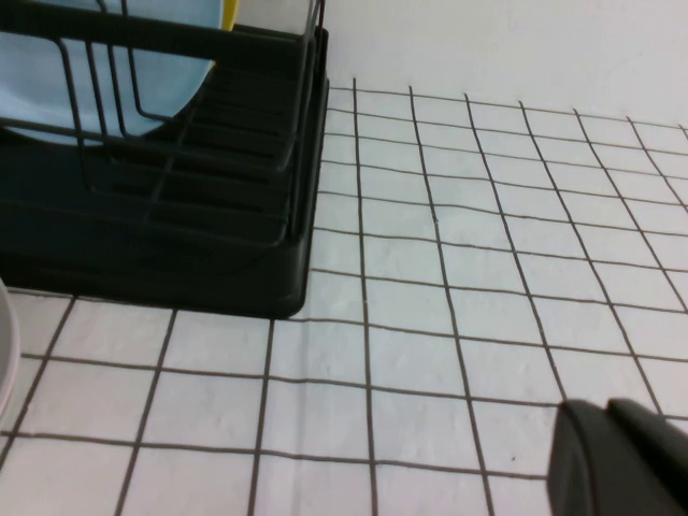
What's the distance from my viewpoint to the rack at pixel (216, 238)? I need it in centimeters. Leave out the unit.
Answer:
36.2
